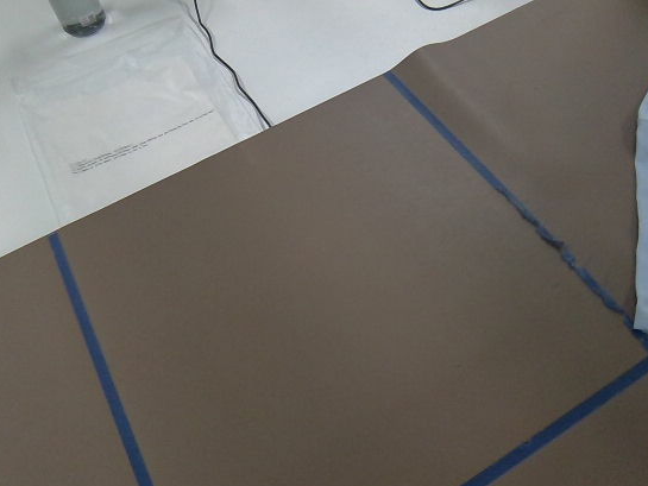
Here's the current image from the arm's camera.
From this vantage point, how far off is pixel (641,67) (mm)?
627 millimeters or so.
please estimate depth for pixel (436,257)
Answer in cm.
The depth is 51.3 centimeters.
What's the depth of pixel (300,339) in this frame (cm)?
47.8 centimeters, roughly.
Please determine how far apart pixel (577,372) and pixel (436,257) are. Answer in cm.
approx 15.0 centimeters
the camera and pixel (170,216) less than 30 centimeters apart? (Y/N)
N
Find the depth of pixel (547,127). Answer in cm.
58.8 centimeters or so.
